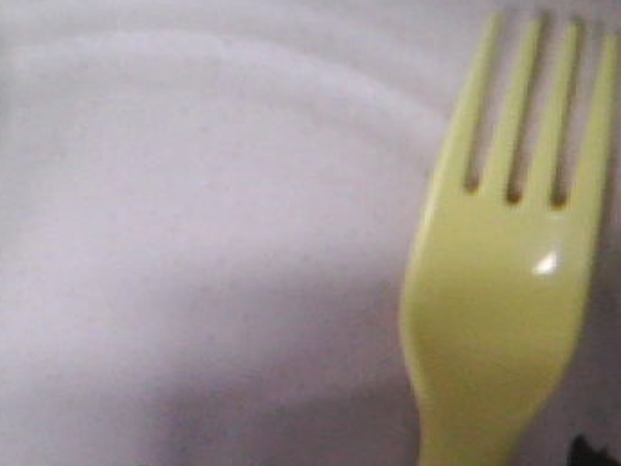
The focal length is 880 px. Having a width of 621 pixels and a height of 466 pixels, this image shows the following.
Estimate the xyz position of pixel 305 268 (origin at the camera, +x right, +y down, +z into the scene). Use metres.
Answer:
(-0.001, 0.005, 0.135)

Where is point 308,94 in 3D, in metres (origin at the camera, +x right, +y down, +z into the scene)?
(0.000, -0.021, 0.134)

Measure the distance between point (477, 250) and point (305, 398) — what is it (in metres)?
0.036

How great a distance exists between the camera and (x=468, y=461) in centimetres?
12.4

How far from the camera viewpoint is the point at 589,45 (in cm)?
12.6

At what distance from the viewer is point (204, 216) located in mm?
137

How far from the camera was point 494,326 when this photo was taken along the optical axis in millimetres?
123

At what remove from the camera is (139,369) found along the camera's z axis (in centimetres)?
13.9

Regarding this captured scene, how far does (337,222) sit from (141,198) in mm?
31

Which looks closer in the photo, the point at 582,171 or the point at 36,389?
the point at 582,171

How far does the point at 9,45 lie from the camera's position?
141mm

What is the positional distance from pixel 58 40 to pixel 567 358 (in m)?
0.089

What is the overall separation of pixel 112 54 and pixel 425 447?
7.5 cm

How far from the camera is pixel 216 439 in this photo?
13.8 cm

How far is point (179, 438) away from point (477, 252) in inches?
2.18

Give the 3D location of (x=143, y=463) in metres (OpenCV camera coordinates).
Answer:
(-0.026, 0.036, 0.140)

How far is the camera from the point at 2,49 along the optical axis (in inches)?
5.55

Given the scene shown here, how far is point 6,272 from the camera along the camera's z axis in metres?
0.142
